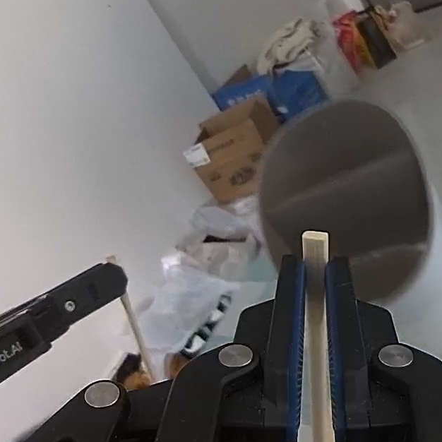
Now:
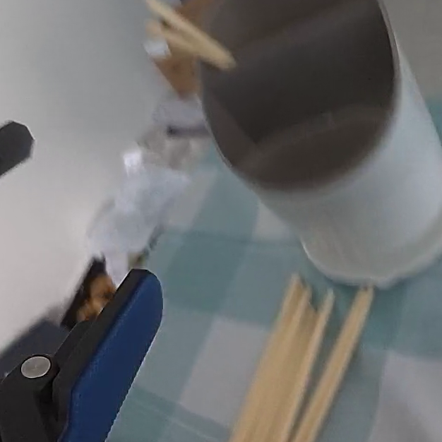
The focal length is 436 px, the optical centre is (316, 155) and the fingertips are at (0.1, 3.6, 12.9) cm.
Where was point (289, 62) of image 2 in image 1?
[338, 199]
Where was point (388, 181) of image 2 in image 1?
[424, 305]
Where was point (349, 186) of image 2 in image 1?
[389, 309]
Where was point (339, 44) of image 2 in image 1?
[381, 184]
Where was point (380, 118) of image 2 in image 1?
[417, 252]
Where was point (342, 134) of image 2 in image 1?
[385, 263]
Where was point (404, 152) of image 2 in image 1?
[438, 278]
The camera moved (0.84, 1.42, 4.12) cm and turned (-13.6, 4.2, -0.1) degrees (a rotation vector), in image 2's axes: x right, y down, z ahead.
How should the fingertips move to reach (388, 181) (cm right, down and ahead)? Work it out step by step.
Match in image 1: (424, 305)
Lens distortion: too large to triangulate
Depth ~ 21.0 cm
Right of the camera = (x - centre x) * depth / focal length = (388 - 316) * 21.0 / 436 = 3.5 cm
Down from the camera = (y - centre y) * depth / focal length = (181 - 155) * 21.0 / 436 = 1.3 cm
Offset = (right, down, depth) - fingertips = (3.5, 1.3, 21.0) - (0.1, 3.6, 12.9) = (3.4, -2.3, 8.1) cm
Between the fingers? no
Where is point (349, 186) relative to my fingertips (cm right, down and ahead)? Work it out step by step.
Match in image 1: (389, 309)
Lens distortion: too large to triangulate
Depth ~ 20.2 cm
Right of the camera = (x - centre x) * depth / focal length = (349 - 316) * 20.2 / 436 = 1.5 cm
Down from the camera = (y - centre y) * depth / focal length = (186 - 155) * 20.2 / 436 = 1.4 cm
Offset = (right, down, depth) - fingertips = (1.5, 1.4, 20.2) - (0.1, 3.6, 12.9) = (1.4, -2.2, 7.3) cm
Between the fingers? no
